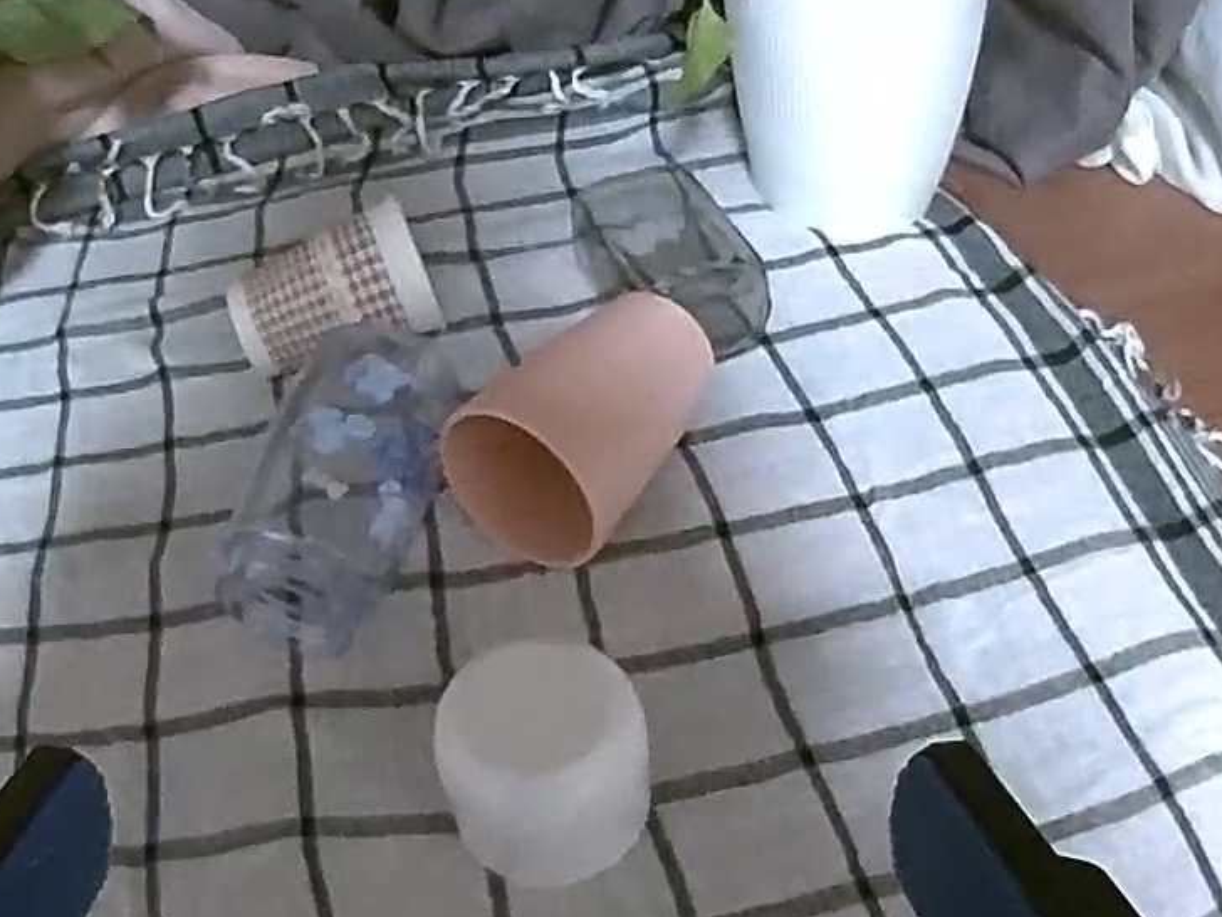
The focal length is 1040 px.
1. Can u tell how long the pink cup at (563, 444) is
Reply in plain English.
Estimated 12.1cm.
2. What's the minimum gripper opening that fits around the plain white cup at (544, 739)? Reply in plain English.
6.2cm
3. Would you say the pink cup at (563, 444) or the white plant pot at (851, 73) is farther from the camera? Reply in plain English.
The white plant pot is the more distant one.
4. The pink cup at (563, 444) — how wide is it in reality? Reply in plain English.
Somewhere near 6.7cm.
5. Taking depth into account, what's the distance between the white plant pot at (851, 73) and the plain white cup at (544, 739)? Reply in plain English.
They're about 34.9cm apart.
